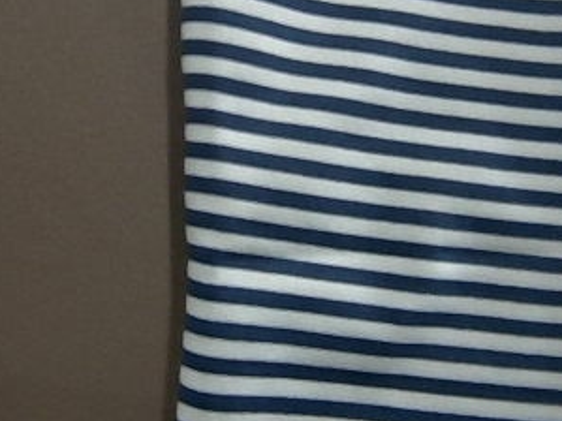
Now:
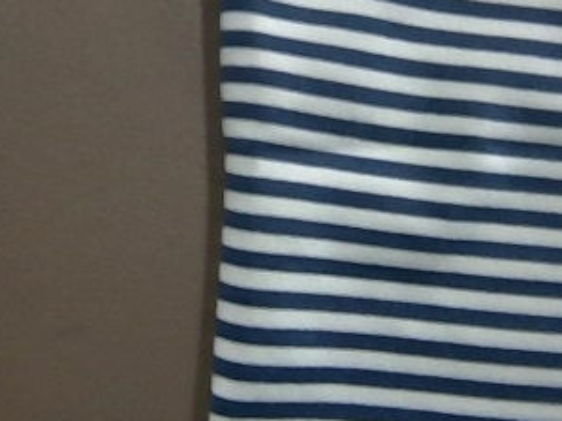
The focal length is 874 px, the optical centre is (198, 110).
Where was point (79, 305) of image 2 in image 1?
[44, 396]
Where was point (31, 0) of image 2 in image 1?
[5, 99]
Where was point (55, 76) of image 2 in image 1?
[27, 172]
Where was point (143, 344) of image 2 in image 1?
out of view
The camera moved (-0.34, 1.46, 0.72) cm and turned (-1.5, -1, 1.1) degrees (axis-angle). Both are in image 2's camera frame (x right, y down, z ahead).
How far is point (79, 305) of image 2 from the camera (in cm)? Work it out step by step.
In image 1: (44, 396)
Lens distortion: small
Corrected for the turn = (44, 396) rotated by (1.5, 1, -1.1) degrees = (66, 373)
Parallax in y = 373 - 305 = 68 px
Pixels from centre = 373 - 110 = 263 px
Depth = (focal length * move down - pixels from centre * move ahead) / parallax = (874 * 1.46 - 263 * 0.72) / 68 = (1276.04 - 189.36) / 68 = 1086.68 / 68 = 16.0 cm
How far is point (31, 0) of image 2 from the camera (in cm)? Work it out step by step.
In image 1: (5, 99)
Lens distortion: small
Corrected for the turn = (5, 99) rotated by (1.5, 1, -1.1) degrees = (20, 80)
Parallax in y = 80 - 0 = 80 px
Pixels from centre = 80 - 110 = -30 px
Depth = (focal length * move down - pixels from centre * move ahead) / parallax = (874 * 1.46 - (-30) * 0.72) / 80 = (1276.04 - (-21.6)) / 80 = 1297.64 / 80 = 16.2 cm
